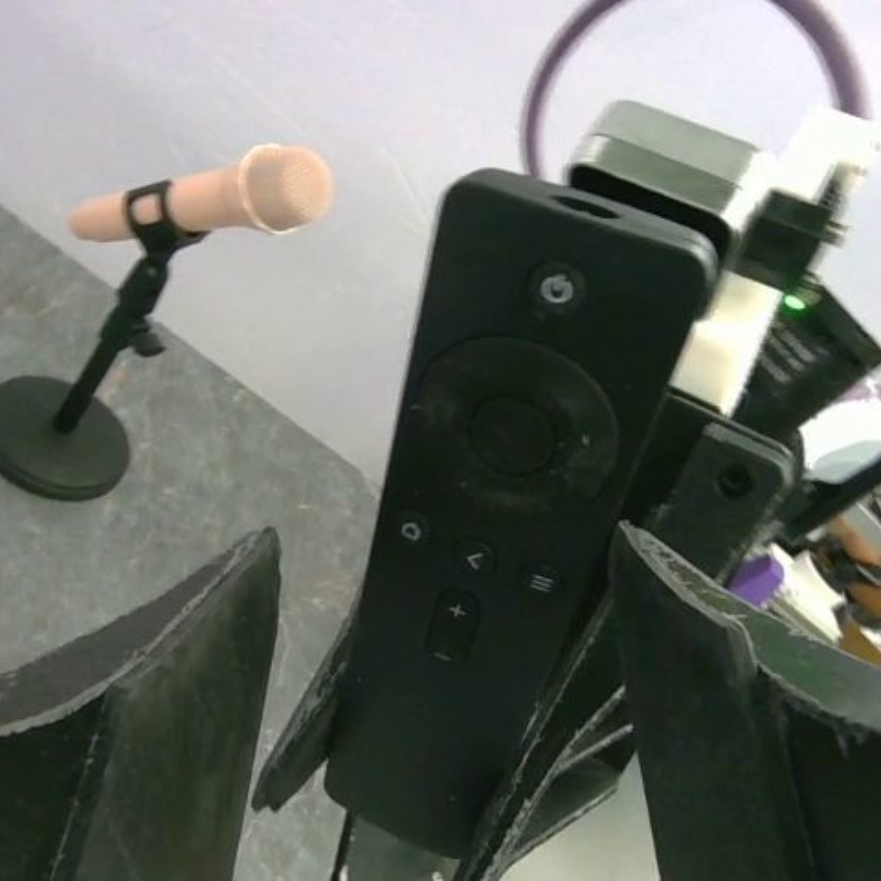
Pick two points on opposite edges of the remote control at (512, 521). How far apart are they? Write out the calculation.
Real span ≈ 4.0 cm
Edge pixels: (387, 475), (604, 556)
Span in pixels = √((604 − 387)² + (556 − 475)²) = 232 px
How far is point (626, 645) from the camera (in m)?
0.134
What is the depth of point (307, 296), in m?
0.817
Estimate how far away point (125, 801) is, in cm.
7.7
